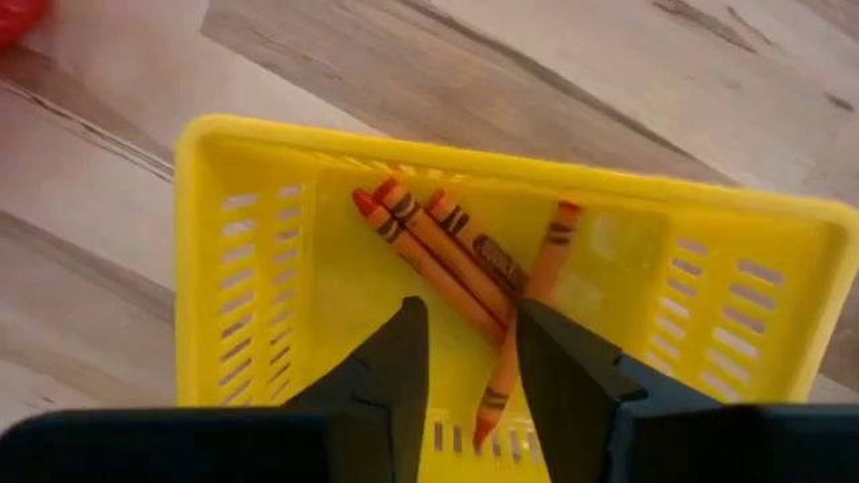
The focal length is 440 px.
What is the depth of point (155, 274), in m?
0.160
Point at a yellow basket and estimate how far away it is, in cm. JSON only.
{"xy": [712, 267], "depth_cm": 13.2}
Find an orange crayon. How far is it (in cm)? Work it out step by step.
Position in the image: (458, 223)
Opposite edges: (431, 196), (523, 288)
Apparent size = sqrt((523 - 431)**2 + (288 - 196)**2) = 130 px
True size ~ 4.5 cm
Distance = focal length * true size / apparent size = 440 * 4.5 / 130 = 15.2 cm
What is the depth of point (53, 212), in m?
0.155
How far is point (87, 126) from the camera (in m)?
0.147
